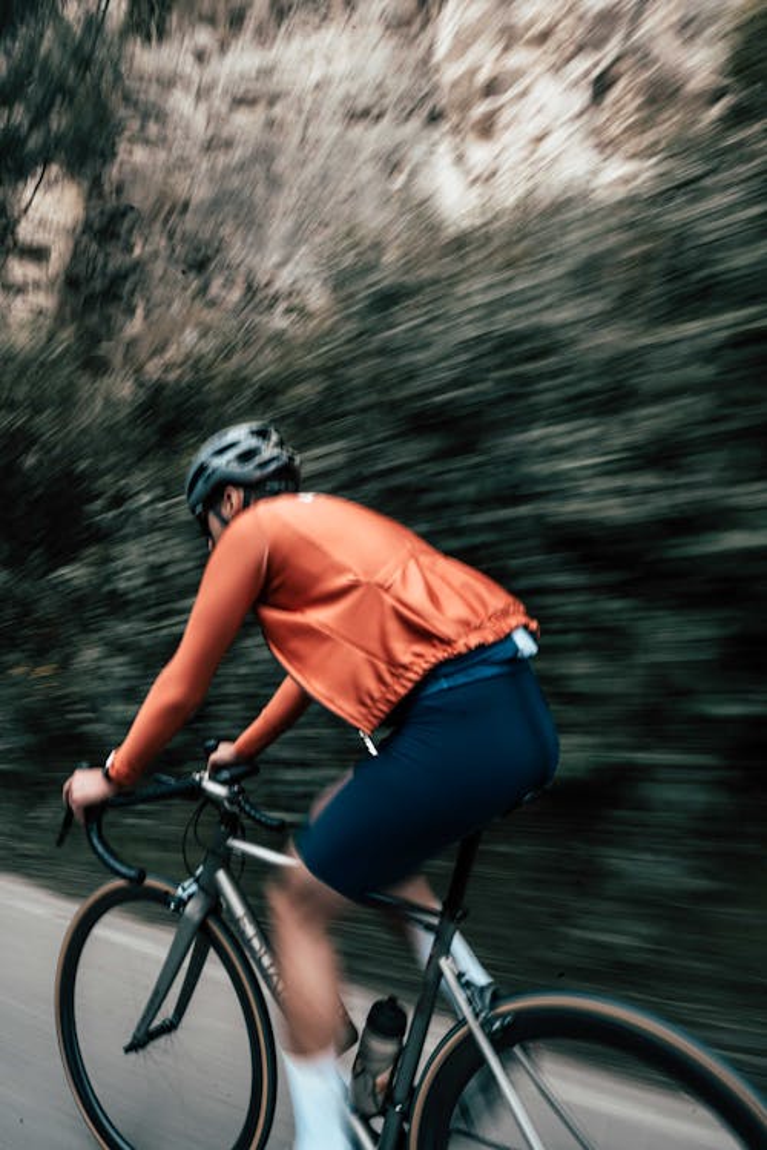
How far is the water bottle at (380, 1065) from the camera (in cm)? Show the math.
Endpoints: (394, 997), (359, 1115)
True size ≈ 27.4 cm
Apparent size = sqrt((394 - 359)^2 + (1115 - 997)^2) = 123 px
Focal length ≈ 980 px
Distance = focal length * true size / apparent size = 980 * 27.4 / 123 = 218.3 cm
